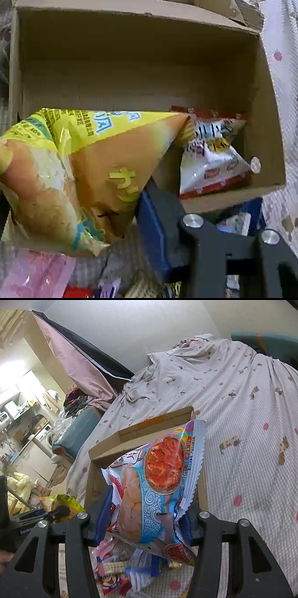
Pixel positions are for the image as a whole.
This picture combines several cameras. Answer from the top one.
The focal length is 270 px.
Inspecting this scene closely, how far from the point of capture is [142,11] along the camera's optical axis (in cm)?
23.5

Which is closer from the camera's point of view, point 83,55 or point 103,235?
point 103,235

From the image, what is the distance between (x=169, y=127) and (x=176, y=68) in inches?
10.74

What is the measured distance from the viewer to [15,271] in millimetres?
224

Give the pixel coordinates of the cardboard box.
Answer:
[136,52]

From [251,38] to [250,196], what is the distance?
0.181 metres

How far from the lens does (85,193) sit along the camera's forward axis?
9.9 centimetres

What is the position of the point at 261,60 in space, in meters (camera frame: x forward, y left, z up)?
(0.302, -0.142, 0.097)

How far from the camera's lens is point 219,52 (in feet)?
1.098

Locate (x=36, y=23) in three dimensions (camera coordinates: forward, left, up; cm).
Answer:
(21.3, 9.9, 11.3)

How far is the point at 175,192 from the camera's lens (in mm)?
323

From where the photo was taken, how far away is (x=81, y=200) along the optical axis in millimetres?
99

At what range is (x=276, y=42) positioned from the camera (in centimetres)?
51.7

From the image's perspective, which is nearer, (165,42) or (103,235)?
(103,235)

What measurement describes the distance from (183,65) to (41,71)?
190 millimetres

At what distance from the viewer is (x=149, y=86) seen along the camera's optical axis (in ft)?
1.113

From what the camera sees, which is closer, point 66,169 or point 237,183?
point 66,169

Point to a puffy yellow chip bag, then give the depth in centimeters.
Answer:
(69, 178), 9.5 centimeters

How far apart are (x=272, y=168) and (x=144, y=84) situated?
19.0 centimetres
